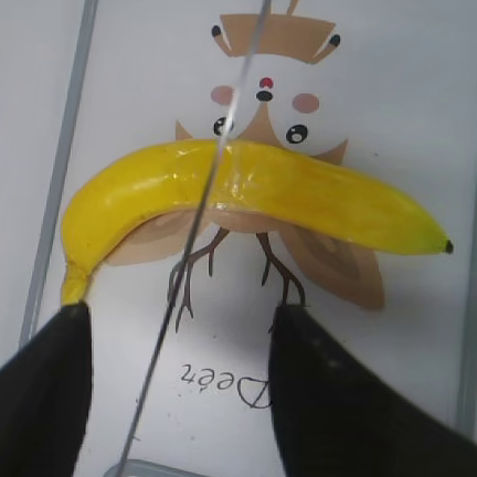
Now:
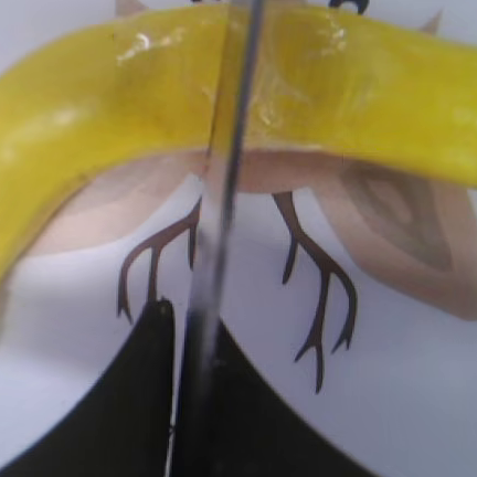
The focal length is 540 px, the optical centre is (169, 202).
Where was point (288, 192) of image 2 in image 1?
[265, 233]
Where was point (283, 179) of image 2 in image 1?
[262, 225]
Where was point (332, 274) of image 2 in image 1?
[290, 280]
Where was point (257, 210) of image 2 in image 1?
[248, 242]
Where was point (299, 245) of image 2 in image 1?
[271, 263]
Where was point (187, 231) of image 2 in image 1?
[208, 253]
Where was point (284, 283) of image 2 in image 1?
[262, 285]
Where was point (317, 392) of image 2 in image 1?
hidden
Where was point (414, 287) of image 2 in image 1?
[338, 290]
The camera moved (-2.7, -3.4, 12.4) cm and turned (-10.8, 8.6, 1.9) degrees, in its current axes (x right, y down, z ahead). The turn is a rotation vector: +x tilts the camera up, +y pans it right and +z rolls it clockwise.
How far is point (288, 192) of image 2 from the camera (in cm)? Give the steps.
In image 1: (265, 233)
Lens distortion: small
Corrected for the turn = (265, 233) rotated by (10.8, -8.6, -1.9) degrees = (182, 129)
Disparity in x = 182 - 288 = -106 px
Pixels from centre = 182 - 169 = 13 px
Depth = (focal length × move right - pixels from centre × move ahead) / disparity = (540 × (-2.7) - 13 × 12.4) / (-106) = (-1458 - 161.2) / (-106) = -1619.2 / (-106) = 15.3 cm
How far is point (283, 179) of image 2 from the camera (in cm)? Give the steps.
In image 1: (262, 225)
Lens distortion: small
Corrected for the turn = (262, 225) rotated by (10.8, -8.6, -1.9) degrees = (179, 121)
Disparity in x = 179 - 283 = -104 px
Pixels from centre = 179 - 169 = 10 px
Depth = (focal length × move right - pixels from centre × move ahead) / disparity = (540 × (-2.7) - 10 × 12.4) / (-104) = (-1458 - 124) / (-104) = -1582 / (-104) = 15.2 cm
